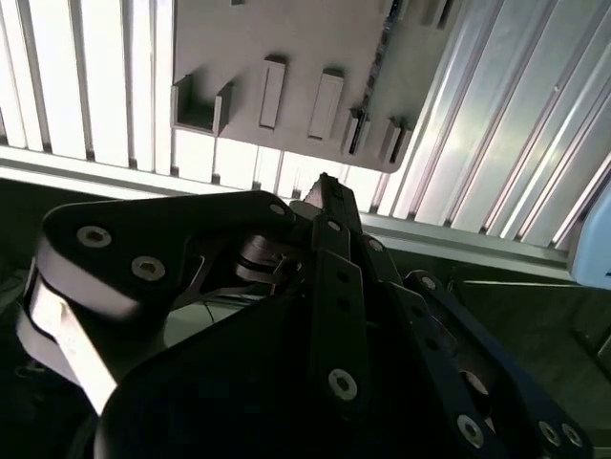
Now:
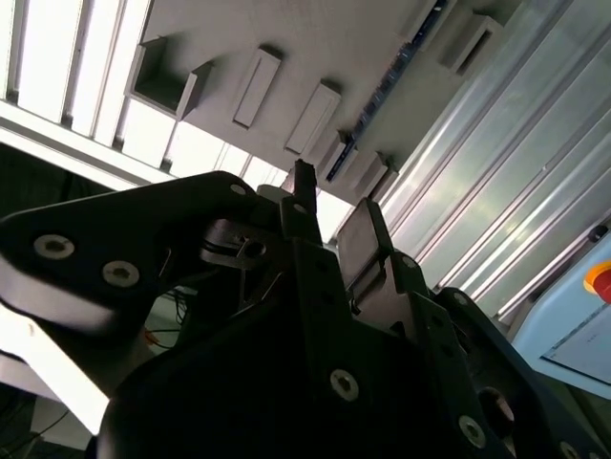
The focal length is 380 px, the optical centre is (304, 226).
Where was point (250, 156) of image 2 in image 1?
[282, 152]
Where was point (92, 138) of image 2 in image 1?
[154, 171]
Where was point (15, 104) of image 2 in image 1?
[94, 161]
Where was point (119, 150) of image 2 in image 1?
[177, 176]
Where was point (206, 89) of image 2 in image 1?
[232, 106]
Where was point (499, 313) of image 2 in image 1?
[554, 240]
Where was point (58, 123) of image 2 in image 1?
[127, 167]
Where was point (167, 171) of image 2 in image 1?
[218, 184]
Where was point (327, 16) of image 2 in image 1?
[314, 15]
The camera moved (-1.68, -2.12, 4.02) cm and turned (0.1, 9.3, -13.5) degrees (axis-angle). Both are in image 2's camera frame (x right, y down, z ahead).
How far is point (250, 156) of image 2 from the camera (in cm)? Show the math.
In image 1: (282, 152)
Lens distortion: small
Corrected for the turn = (282, 152) rotated by (-0.1, -9.3, 13.5) degrees = (238, 141)
Disparity in y = 141 − 156 = -15 px
Pixels from centre = 141 − 226 = -85 px
Depth = (focal length × move down − pixels from centre × move ahead) / disparity = (380 × (-2.12) − (-85) × 4.02) / (-15) = (-805.6 − (-341.7)) / (-15) = -463.9 / (-15) = 30.9 cm
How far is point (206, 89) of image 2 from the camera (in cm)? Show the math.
In image 1: (232, 106)
Lens distortion: small
Corrected for the turn = (232, 106) rotated by (-0.1, -9.3, 13.5) degrees = (198, 81)
Disparity in x = 198 − 206 = -8 px, too small to triangulate
Depth by eye ≈ 27.2 cm
